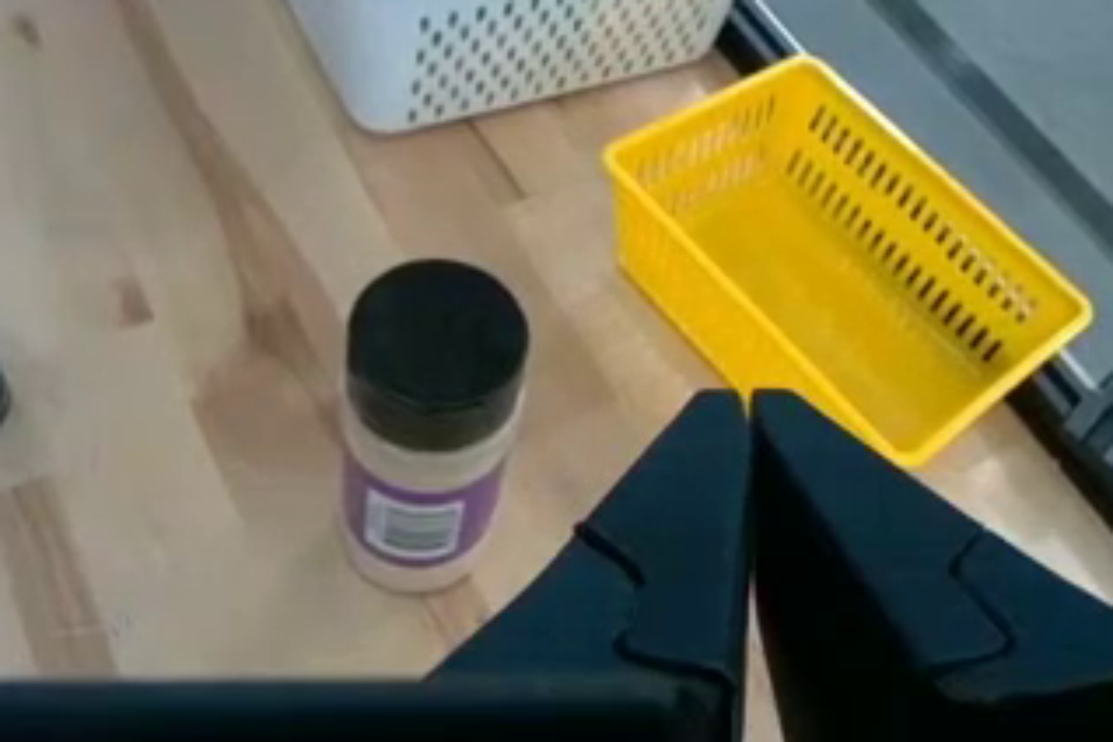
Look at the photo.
Input: Work out which of the white perforated bin @ (463, 47) and the dark-lidded jar @ (439, 327) is closer to the camera. Answer in a sentence.
Output: Measured from the camera, the closer of the white perforated bin @ (463, 47) and the dark-lidded jar @ (439, 327) is the dark-lidded jar.
Input: At what distance from the camera does the yellow bin @ (859, 295) appear? Answer in a sentence.
Output: The estimated depth of the yellow bin @ (859, 295) from the camera is 45.5cm.
Input: In this image, is the dark-lidded jar @ (439, 327) narrower than 10cm?
Output: yes
